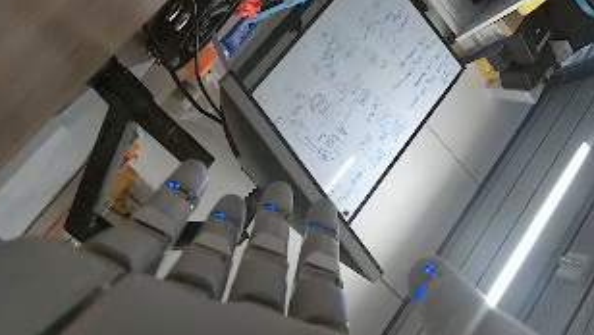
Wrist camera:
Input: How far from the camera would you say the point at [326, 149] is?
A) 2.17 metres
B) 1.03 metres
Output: A
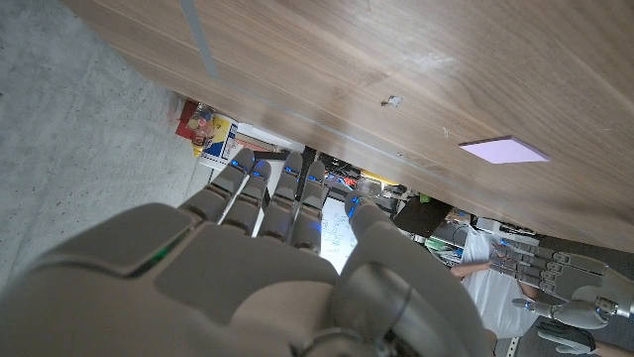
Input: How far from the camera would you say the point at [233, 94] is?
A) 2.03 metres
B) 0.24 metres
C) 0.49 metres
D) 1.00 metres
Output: C
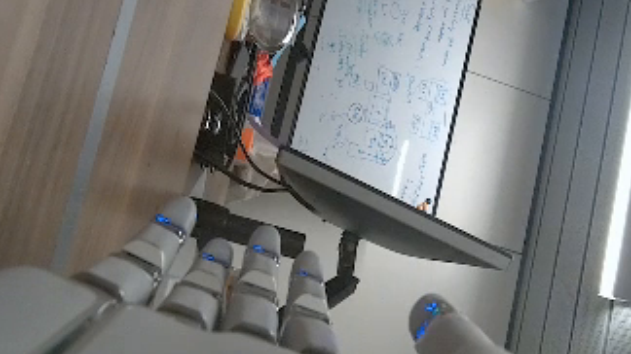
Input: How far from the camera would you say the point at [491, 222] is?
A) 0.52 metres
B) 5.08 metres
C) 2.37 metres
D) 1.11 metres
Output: C
